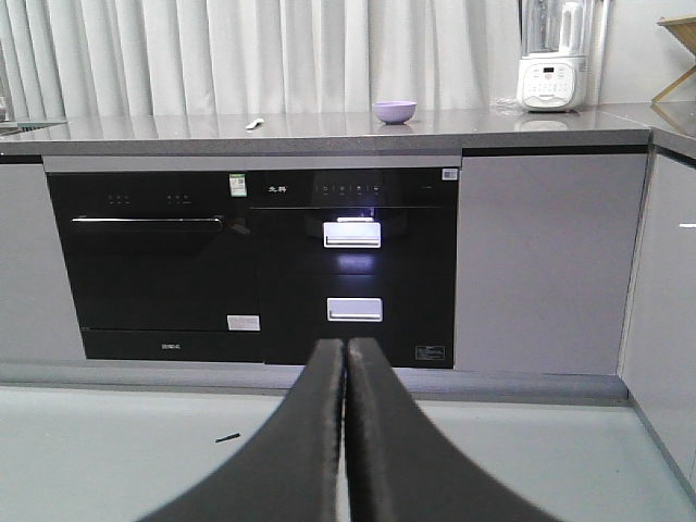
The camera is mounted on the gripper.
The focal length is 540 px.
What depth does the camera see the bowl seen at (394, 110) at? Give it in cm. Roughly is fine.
Looks like 154 centimetres.
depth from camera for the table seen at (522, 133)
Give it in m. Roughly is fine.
Somewhere near 1.35 metres.
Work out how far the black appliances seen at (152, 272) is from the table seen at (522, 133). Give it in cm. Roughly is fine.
Looks like 111 centimetres.
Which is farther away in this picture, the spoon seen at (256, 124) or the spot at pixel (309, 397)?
That's the spoon seen at (256, 124).
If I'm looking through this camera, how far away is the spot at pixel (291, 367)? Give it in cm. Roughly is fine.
Around 169 centimetres.
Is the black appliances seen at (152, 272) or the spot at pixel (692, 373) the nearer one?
It looks like the spot at pixel (692, 373) is nearer.
